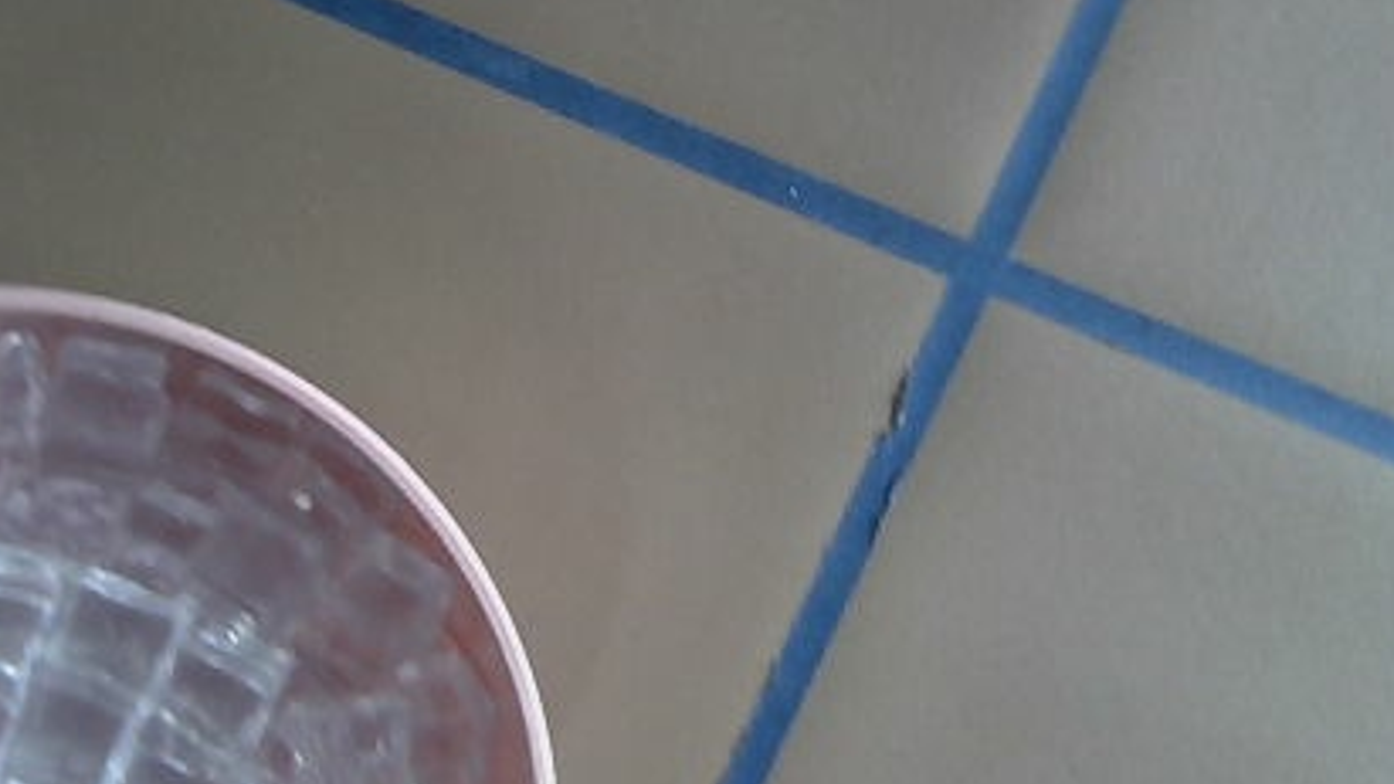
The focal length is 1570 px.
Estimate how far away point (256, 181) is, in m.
0.37
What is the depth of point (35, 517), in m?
0.32
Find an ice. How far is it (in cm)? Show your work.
Pixel: (113, 381)
Edge pixels: (49, 398), (168, 408)
Size in pixels = √((168 − 49)² + (408 − 398)²) = 119 px
True size ≈ 2.3 cm
Depth = focal length × true size ÷ size in pixels = 1570 × 2.3 ÷ 119 = 30.3 cm
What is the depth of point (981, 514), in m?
0.38
